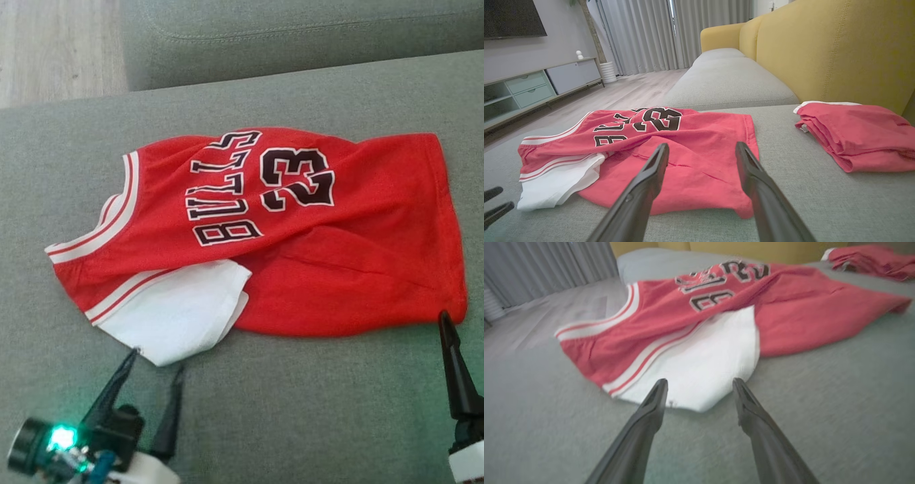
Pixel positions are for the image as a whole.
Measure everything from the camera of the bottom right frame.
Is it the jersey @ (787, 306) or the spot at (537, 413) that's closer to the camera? spot at (537, 413)
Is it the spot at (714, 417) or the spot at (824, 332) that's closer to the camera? spot at (714, 417)
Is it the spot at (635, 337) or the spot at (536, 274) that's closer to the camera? spot at (635, 337)
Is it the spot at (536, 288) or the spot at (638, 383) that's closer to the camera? spot at (638, 383)
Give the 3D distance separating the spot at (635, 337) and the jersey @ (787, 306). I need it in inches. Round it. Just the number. 7
